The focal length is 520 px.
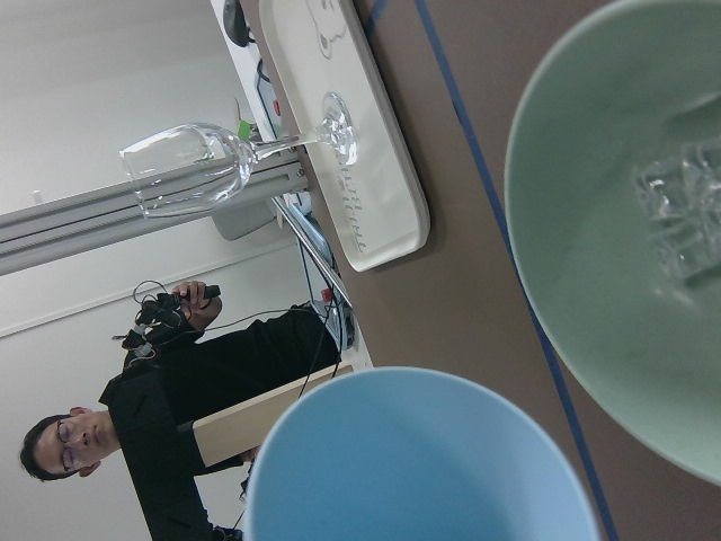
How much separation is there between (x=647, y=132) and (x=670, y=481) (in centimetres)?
17.5

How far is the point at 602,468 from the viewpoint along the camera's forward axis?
0.312 meters

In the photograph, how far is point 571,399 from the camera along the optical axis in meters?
0.320

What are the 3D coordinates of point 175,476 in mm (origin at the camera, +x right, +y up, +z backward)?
(-419, -457, -1180)

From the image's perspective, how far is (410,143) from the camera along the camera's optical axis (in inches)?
16.20

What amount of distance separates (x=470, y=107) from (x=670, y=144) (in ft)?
0.462

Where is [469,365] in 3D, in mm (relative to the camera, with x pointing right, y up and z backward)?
(90, -77, -438)

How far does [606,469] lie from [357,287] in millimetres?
410

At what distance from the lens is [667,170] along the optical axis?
8.07 inches

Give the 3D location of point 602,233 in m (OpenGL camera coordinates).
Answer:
(0.101, 0.017, -0.220)

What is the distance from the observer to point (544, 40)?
247mm

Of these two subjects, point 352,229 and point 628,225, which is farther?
point 352,229

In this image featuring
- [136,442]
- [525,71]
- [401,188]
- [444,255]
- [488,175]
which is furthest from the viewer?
[136,442]

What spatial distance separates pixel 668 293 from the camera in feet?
0.700

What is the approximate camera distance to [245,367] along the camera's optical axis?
1641 mm

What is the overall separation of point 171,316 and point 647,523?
1192mm

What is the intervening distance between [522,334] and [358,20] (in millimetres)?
281

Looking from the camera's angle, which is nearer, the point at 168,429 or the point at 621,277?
the point at 621,277

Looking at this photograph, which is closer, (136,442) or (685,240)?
(685,240)

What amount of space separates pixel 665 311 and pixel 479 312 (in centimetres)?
18.5

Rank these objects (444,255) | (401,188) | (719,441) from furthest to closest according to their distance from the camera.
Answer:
(401,188) > (444,255) > (719,441)

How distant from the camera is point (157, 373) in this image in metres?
1.197

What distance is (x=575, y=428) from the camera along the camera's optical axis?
12.80 inches
